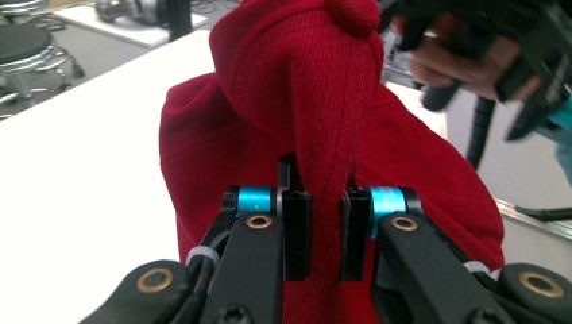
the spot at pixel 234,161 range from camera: 138 millimeters
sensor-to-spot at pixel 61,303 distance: 229 millimeters
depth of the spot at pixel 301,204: 79 millimeters
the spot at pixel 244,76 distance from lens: 92 millimeters
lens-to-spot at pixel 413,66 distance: 215 millimeters
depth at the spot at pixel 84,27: 2022 millimeters
